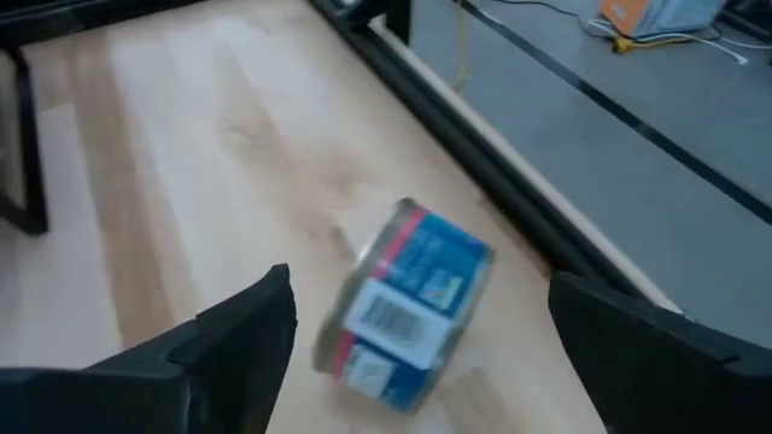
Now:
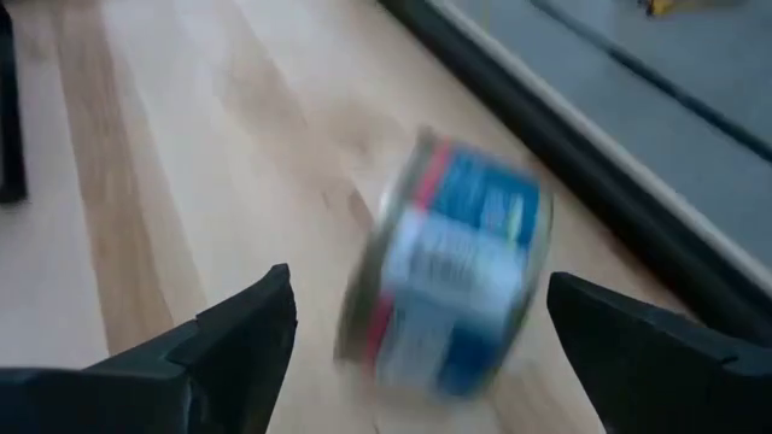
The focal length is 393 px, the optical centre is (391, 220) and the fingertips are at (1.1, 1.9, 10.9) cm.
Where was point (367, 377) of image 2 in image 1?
[335, 387]
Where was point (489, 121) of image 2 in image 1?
[452, 169]
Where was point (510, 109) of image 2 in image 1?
[469, 160]
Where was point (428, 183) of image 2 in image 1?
[399, 241]
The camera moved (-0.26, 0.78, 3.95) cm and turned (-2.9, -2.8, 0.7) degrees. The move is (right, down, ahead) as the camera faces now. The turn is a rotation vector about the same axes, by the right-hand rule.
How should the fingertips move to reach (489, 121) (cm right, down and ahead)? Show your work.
In image 1: (452, 169)
Lens distortion: small
With the camera's turn undone = (452, 169) rotated by (2.9, 2.8, -0.7) degrees = (472, 147)
Parallax in y = 147 − 121 = 26 px
Pixels from centre = 147 − 220 = -73 px
Depth = (focal length × move down − pixels from centre × move ahead) ÷ parallax = (393 × 0.78 − (-73) × 3.95) ÷ 26 = (306.54 − (-288.35)) ÷ 26 = 594.89 ÷ 26 = 22.9 cm
Right of the camera = (x − centre x) × depth ÷ focal length = (489 − 391) × 22.9 ÷ 393 = 5.7 cm
Down from the camera = (y − centre y) × depth ÷ focal length = (121 − 220) × 22.9 ÷ 393 = -5.8 cm
From the fingertips = (right, down, depth) − fingertips = (5.7, -5.8, 22.9) − (1.1, 1.9, 10.9) = (4.6, -7.7, 12.0) cm
If I closed now, would that point be between the fingertips? no
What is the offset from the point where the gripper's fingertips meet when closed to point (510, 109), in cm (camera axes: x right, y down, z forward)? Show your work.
In image 1: (469, 160)
Lens distortion: small
With the camera's turn undone = (469, 160) rotated by (2.9, 2.8, -0.7) degrees = (489, 138)
Parallax in y = 138 − 109 = 29 px
Pixels from centre = 138 − 220 = -82 px
Depth = (focal length × move down − pixels from centre × move ahead) ÷ parallax = (393 × 0.78 − (-82) × 3.95) ÷ 29 = (306.54 − (-323.9)) ÷ 29 = 630.44 ÷ 29 = 21.7 cm
Right of the camera = (x − centre x) × depth ÷ focal length = (510 − 391) × 21.7 ÷ 393 = 6.6 cm
Down from the camera = (y − centre y) × depth ÷ focal length = (109 − 220) × 21.7 ÷ 393 = -6.1 cm
From the fingertips = (right, down, depth) − fingertips = (6.6, -6.1, 21.7) − (1.1, 1.9, 10.9) = (5.5, -8.0, 10.8) cm
If I closed now, would that point be between the fingertips? no
